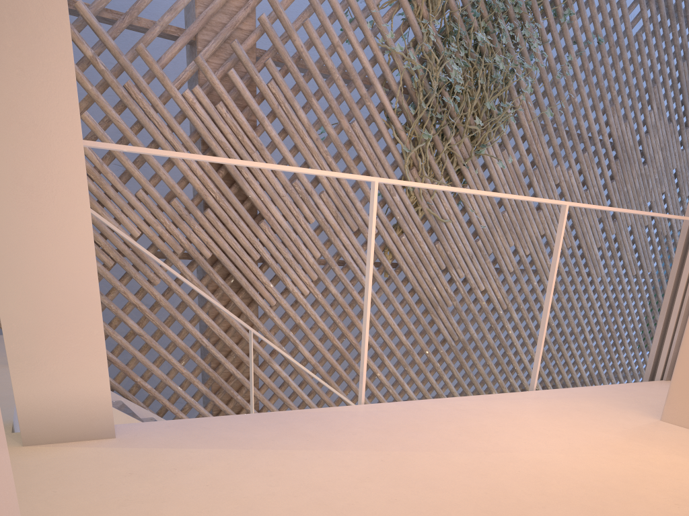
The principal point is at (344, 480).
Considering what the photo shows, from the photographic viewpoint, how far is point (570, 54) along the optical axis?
3.03 meters

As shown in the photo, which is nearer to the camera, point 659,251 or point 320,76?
point 320,76

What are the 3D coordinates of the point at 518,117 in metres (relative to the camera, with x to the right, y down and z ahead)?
(0.94, -1.96, 2.99)

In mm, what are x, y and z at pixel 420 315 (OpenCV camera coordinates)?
(417, -910, 3053)

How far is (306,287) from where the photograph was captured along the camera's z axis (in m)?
2.71

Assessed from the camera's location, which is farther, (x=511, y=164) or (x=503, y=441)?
(x=511, y=164)

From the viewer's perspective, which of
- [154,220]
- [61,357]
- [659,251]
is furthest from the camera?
[659,251]

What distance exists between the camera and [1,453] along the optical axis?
32 centimetres

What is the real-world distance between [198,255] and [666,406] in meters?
1.86

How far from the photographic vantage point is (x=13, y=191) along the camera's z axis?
82 centimetres

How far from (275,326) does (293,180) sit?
63 centimetres

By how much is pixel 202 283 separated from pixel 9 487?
2.28 meters

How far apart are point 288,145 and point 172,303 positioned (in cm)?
132

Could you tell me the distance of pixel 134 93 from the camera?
6.54 ft

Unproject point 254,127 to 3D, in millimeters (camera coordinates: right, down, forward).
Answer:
(-380, -1493, 2339)

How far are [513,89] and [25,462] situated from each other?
124 inches

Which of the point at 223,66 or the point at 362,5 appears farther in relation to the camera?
the point at 362,5

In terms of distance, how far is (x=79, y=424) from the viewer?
3.20 feet

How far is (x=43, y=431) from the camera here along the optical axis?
0.95 metres

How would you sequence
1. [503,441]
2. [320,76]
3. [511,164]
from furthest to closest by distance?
[511,164]
[320,76]
[503,441]

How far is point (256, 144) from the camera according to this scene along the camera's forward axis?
2281 mm

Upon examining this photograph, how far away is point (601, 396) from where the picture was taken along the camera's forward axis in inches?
61.0

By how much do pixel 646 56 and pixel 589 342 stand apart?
170 centimetres
